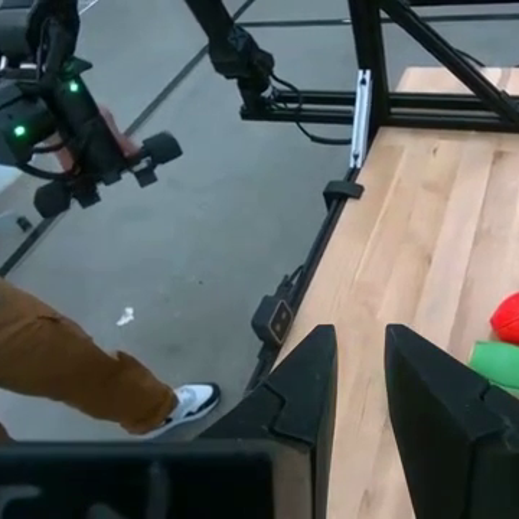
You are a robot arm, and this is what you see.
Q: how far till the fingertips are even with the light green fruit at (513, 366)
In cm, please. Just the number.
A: 30.4
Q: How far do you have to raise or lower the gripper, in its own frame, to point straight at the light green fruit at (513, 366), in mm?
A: down: 207
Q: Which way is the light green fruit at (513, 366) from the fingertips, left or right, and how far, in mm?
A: right: 183
